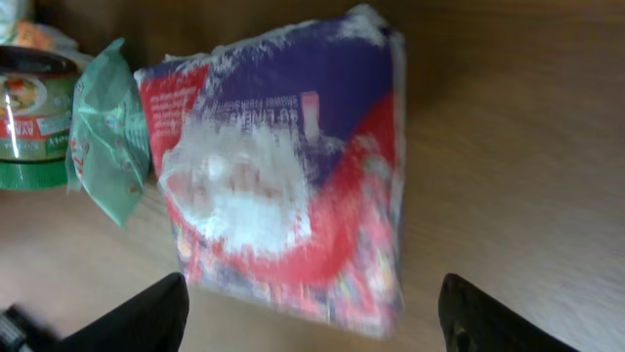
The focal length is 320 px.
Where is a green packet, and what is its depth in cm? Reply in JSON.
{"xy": [107, 159], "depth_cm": 22.0}
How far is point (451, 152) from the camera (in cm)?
14.8
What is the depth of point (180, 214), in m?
0.158
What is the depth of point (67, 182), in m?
0.231
